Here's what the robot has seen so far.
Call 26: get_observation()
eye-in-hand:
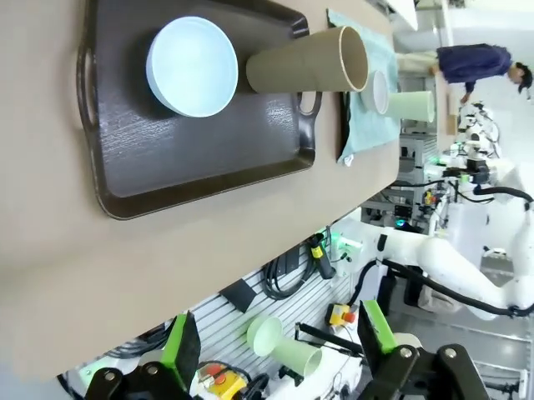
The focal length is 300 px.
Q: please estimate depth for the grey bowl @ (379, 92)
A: 69.4 cm
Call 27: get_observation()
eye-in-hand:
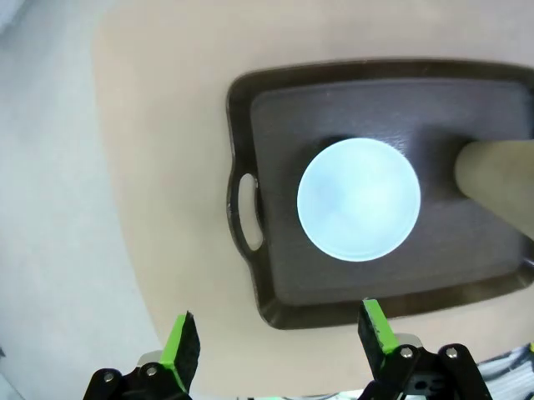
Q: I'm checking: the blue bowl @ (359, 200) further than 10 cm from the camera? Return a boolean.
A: true
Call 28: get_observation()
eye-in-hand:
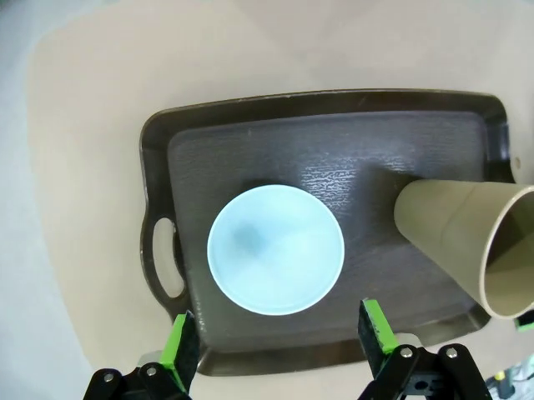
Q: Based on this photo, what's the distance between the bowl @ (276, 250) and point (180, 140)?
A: 14.1 cm
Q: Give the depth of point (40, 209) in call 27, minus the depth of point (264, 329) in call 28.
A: 6.5 cm
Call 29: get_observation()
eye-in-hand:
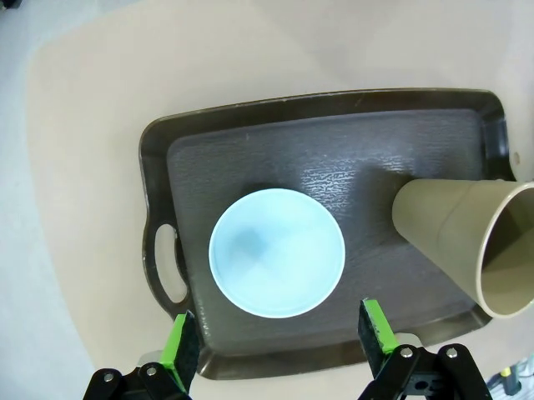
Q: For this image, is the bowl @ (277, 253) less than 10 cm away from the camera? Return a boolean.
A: false
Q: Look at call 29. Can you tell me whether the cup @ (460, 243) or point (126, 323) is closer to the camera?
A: the cup @ (460, 243)
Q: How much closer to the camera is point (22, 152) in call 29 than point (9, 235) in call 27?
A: 11.8 cm
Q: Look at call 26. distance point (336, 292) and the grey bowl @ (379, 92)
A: 74.9 cm
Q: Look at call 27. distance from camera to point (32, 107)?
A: 34.6 cm
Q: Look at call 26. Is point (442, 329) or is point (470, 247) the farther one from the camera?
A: point (442, 329)
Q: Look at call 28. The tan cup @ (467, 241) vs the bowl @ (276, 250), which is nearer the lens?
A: the tan cup
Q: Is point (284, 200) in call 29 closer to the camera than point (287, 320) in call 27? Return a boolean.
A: true
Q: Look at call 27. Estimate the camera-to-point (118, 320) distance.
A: 41.0 cm
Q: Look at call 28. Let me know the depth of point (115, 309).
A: 32.3 cm
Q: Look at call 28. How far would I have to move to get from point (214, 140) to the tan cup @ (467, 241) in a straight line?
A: 23.1 cm
